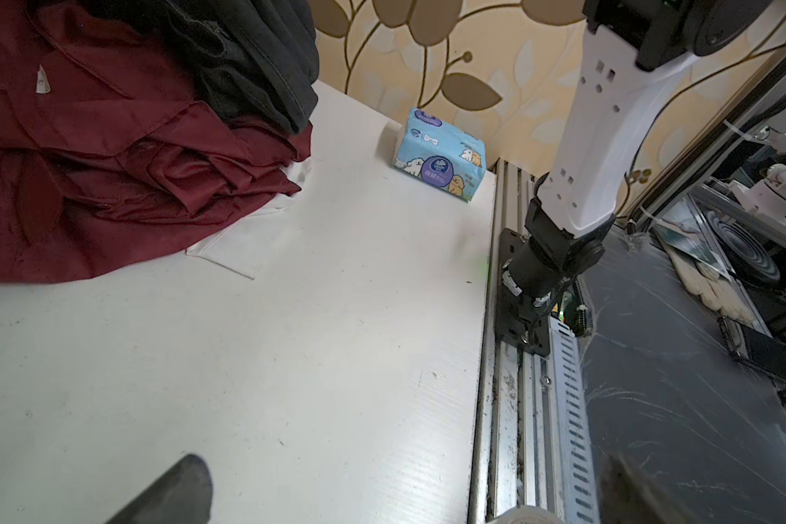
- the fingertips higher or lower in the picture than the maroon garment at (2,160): lower
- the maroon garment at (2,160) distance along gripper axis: 28 cm
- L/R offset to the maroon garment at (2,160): 35 cm left
